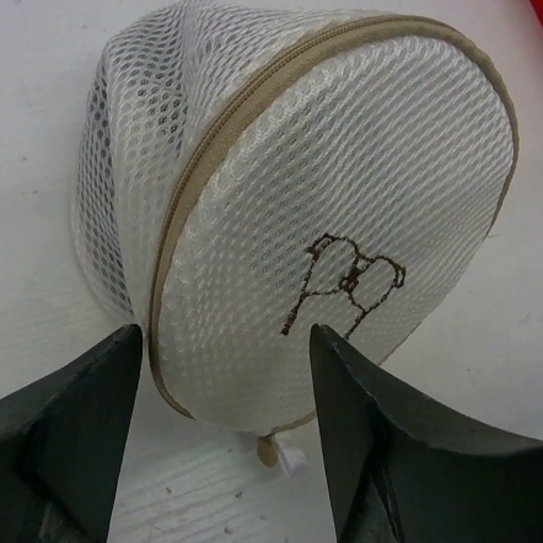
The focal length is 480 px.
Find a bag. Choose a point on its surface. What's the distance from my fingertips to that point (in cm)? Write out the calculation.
Where the fingertips would meet: pixel (231, 332), depth ≈ 14.8 cm
Bag: pixel (292, 170), depth ≈ 13.1 cm
Ahead = object depth − fingertip depth = 13.1 − 14.8 = -1.7 cm
Right of the fingertips ≈ 1.8 cm
Down from the fingertips ≈ -4.7 cm
Total distance = √(ahead² + right² + down²) = √((-1.7)² + 1.8² + (-4.7)²) = 5.3 cm
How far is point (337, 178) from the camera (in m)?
0.14
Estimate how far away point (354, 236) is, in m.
0.16
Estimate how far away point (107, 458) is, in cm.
10.8
